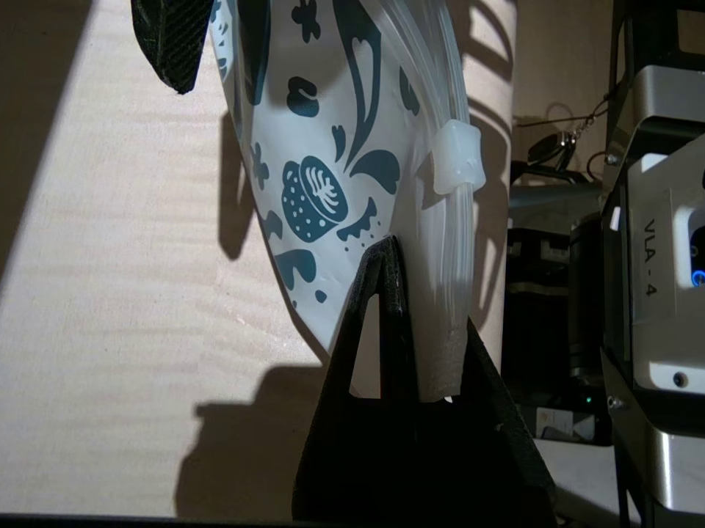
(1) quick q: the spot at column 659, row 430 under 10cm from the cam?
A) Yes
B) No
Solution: B
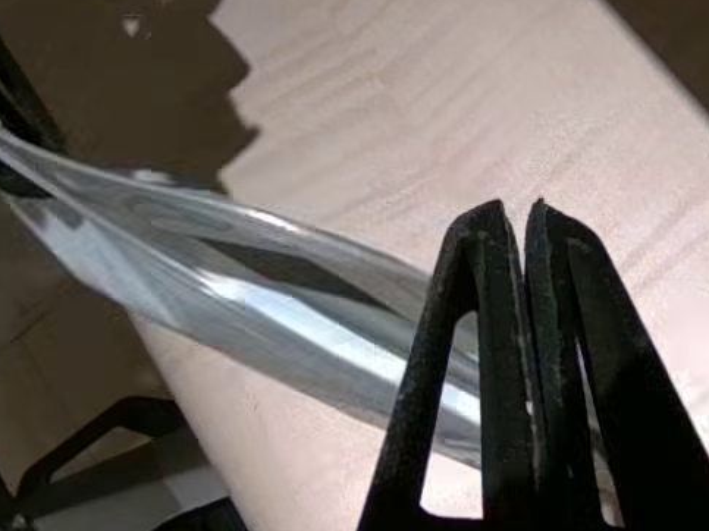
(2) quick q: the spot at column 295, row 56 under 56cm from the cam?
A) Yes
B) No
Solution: A
